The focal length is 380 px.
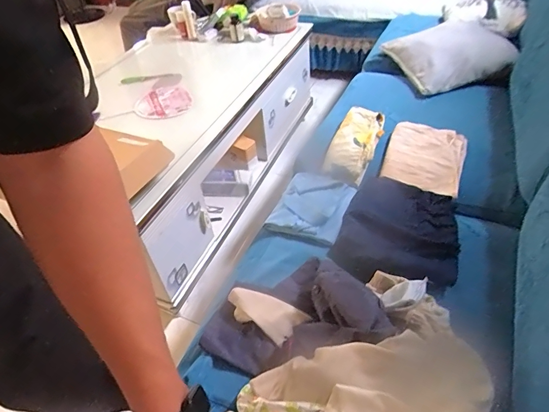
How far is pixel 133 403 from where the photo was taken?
0.310m

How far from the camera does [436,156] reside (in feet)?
3.633

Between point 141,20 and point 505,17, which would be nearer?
point 505,17

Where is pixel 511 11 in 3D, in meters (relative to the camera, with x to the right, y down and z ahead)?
(1.019, -0.836, 1.630)

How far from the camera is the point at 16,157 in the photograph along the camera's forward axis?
11.90 inches

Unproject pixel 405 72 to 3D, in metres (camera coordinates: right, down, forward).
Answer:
(0.516, -0.528, 1.501)

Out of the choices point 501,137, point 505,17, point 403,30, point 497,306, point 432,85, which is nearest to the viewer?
point 497,306

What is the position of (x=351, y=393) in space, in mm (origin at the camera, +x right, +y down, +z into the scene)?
(107, 260, 525)

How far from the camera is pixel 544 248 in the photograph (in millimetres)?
743

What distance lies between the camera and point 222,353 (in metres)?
0.708

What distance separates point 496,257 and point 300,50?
1464 millimetres

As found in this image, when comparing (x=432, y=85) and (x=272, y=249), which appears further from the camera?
(x=432, y=85)

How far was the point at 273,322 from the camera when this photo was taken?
2.373ft

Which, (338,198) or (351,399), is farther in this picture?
(338,198)

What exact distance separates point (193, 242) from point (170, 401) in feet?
3.177

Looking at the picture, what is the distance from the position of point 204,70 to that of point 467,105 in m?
1.349

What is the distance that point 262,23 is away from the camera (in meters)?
1.812

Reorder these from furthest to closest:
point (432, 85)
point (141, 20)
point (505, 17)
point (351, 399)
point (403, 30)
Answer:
point (141, 20), point (403, 30), point (505, 17), point (432, 85), point (351, 399)

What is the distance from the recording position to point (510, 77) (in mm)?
1327

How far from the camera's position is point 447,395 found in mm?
498

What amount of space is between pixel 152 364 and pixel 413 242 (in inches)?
27.59

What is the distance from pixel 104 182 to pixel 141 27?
2.347m

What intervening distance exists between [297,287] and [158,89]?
39.12 inches
